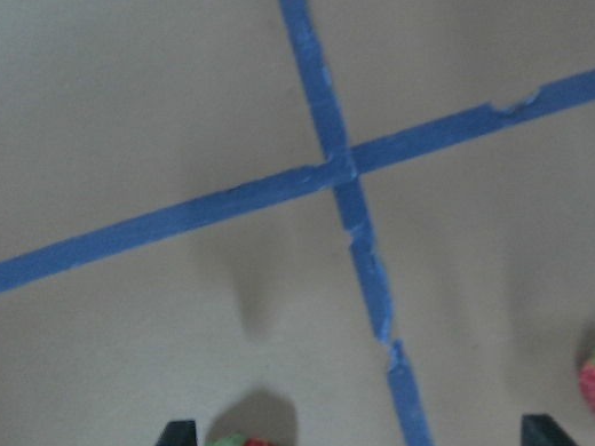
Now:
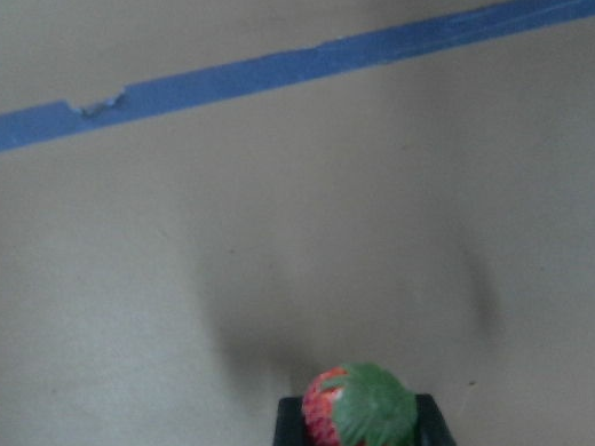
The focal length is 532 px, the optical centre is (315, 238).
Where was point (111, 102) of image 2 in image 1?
[529, 101]
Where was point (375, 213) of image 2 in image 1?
out of view
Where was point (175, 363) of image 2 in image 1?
[579, 320]
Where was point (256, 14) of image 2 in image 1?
out of view
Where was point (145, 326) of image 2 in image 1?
[555, 290]
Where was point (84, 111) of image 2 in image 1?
[505, 111]
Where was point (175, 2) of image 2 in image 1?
[582, 10]
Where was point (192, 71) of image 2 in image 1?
out of view
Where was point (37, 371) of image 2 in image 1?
[467, 330]
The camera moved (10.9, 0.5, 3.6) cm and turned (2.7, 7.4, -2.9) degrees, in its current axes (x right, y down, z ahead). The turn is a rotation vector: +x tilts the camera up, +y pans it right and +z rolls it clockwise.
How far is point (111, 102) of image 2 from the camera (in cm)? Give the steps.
Match in image 1: (529, 101)
Lens distortion: small
Without the rotation = (529, 101) rotated by (-2.7, -7.4, 2.9) degrees = (457, 141)
Disparity in x = 457 - 111 = 346 px
Pixels from centre = 457 - 315 = 142 px
Depth = (focal length * move right - pixels from centre * move ahead) / disparity = (532 * 10.9 - 142 * 3.6) / 346 = (5798.8 - 511.2) / 346 = 5287.6 / 346 = 15.3 cm
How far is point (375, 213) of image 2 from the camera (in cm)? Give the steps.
Match in image 1: out of view, so can't triangulate
Depth by eye: about 16.4 cm
